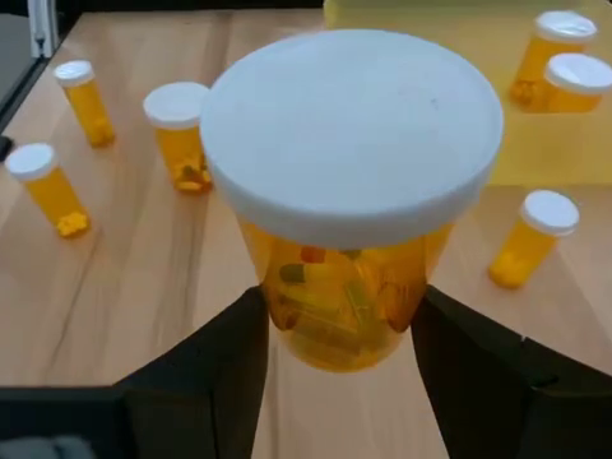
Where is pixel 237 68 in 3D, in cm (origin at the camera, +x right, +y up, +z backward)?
(-1.2, 2.8, -7.0)

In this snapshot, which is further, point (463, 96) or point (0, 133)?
point (0, 133)

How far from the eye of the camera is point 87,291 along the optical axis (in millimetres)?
246

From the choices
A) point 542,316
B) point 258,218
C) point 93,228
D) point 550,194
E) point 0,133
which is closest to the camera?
point 258,218

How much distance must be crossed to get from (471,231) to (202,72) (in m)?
0.296

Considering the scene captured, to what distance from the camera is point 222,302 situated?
24.4 centimetres

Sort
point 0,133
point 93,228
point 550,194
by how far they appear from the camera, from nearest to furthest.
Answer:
1. point 550,194
2. point 93,228
3. point 0,133

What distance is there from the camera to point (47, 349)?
0.222m

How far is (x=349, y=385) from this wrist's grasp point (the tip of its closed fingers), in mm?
123

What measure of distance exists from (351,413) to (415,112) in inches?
7.12

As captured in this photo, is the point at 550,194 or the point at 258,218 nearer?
the point at 258,218

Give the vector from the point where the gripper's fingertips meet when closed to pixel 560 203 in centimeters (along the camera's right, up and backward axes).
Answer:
(12.5, 3.3, -10.9)

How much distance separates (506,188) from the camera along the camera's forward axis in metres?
0.312

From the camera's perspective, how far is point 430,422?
20.4 cm

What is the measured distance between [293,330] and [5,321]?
0.224m

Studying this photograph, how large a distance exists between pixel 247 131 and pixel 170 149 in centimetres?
22.8

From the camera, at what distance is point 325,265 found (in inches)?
2.48

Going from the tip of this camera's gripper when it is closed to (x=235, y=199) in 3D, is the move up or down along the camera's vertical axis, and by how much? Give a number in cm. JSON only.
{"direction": "up", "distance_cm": 2.3}

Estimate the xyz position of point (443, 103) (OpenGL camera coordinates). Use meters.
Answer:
(0.021, 0.019, -0.064)

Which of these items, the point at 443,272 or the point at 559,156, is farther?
the point at 559,156

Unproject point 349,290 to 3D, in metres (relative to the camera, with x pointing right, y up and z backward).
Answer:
(0.007, -0.010, -0.069)

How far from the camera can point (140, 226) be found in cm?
28.0

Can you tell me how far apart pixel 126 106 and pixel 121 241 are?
16.0cm

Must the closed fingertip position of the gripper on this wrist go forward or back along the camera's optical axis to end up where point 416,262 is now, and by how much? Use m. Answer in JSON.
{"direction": "back", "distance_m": 0.043}

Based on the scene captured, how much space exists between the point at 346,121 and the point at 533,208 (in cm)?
19.1

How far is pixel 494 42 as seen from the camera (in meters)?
0.394

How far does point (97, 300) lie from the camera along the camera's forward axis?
242mm
